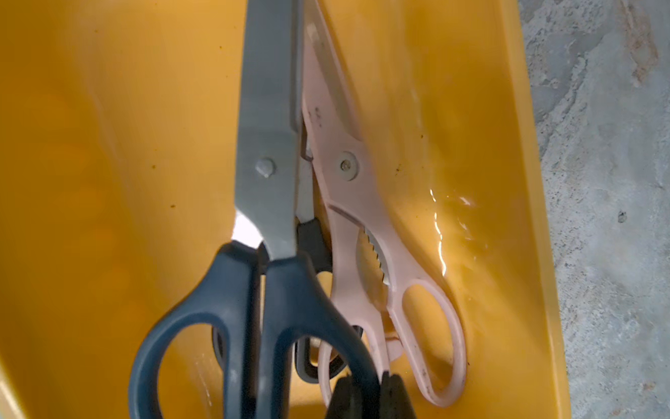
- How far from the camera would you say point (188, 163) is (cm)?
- 15.3 centimetres
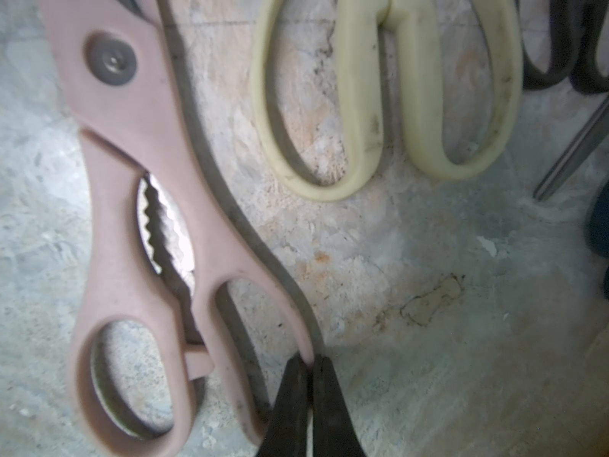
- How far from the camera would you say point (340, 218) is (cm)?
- 9.0 centimetres
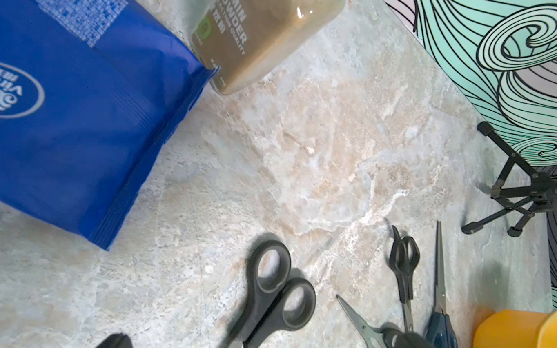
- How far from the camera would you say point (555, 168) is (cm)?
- 67.9 centimetres
